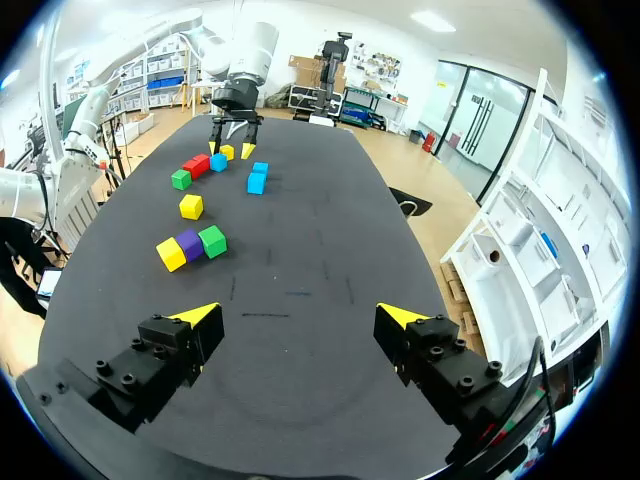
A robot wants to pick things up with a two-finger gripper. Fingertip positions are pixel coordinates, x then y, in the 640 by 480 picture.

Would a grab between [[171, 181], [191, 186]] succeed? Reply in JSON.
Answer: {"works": true}

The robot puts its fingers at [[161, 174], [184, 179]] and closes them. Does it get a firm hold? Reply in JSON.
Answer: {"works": false, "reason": "finger_hits_object"}

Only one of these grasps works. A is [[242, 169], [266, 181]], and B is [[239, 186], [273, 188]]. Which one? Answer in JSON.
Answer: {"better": "B", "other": "misses"}

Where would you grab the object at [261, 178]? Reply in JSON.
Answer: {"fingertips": [[243, 185], [269, 188]]}

